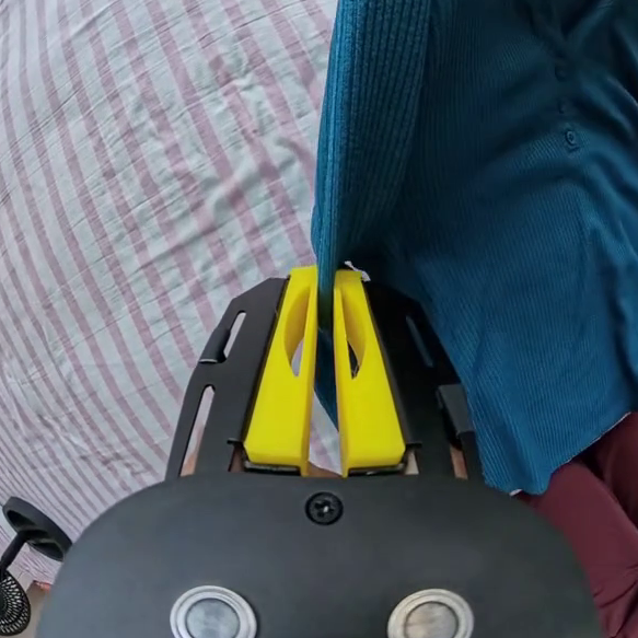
<question>Find the distance between point (301, 252) and the camera. Use centimeters.</question>
<answer>29.6</answer>
<question>Assess if point (103, 463) is at a larger distance from the camera than point (97, 64). Yes or no?</question>
<answer>Yes.</answer>
<question>Estimate the distance between the camera and point (104, 437). Use centimeters.</question>
<answer>36.2</answer>
<question>Which one is closer to the lens, point (316, 53) or point (108, 322), in this image?</question>
<answer>point (316, 53)</answer>
<question>How far would I have to move to get from point (316, 53) to point (82, 415) in a straight line in centimeters?</question>
<answer>53.5</answer>
